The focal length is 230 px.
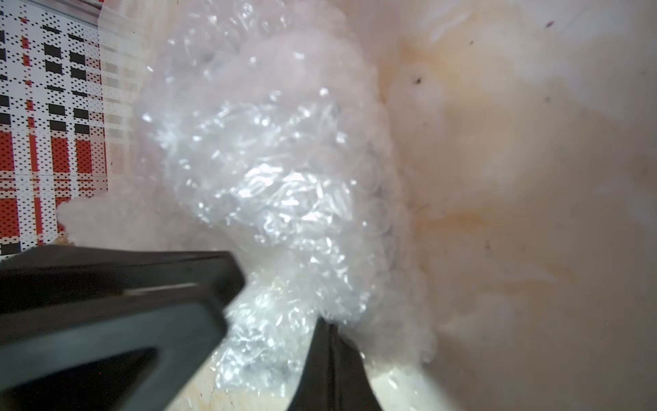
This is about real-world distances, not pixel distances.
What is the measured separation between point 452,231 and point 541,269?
0.082 ft

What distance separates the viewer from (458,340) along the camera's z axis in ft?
0.271

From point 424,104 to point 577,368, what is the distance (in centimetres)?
8.7

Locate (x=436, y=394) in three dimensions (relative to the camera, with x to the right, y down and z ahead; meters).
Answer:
(0.041, 0.068, 0.088)

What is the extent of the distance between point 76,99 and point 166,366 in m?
0.728

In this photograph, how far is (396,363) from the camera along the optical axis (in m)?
0.088

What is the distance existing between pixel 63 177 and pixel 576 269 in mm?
782

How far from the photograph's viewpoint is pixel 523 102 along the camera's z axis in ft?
0.225

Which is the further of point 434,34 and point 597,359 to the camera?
point 434,34

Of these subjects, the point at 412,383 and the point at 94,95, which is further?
the point at 94,95

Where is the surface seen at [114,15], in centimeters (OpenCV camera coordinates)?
(-39.7, -32.2, 42.4)

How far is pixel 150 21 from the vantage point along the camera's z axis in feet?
0.939

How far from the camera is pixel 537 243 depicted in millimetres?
68

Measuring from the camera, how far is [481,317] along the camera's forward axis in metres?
0.078

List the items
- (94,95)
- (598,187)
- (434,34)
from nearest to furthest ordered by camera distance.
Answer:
(598,187)
(434,34)
(94,95)

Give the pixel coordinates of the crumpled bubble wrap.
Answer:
(269, 171)

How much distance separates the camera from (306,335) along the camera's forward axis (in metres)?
0.094

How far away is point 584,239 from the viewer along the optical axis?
0.204ft
